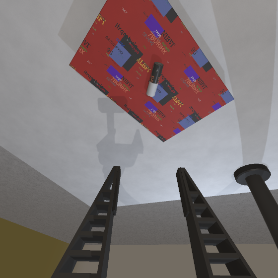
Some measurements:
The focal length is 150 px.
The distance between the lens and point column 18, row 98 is 343 millimeters.
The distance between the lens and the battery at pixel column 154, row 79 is 228 millimeters.
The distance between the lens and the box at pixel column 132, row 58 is 224 millimeters.
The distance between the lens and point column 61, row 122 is 383 millimeters.
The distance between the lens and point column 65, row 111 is 358 millimeters.
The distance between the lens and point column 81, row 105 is 342 millimeters.
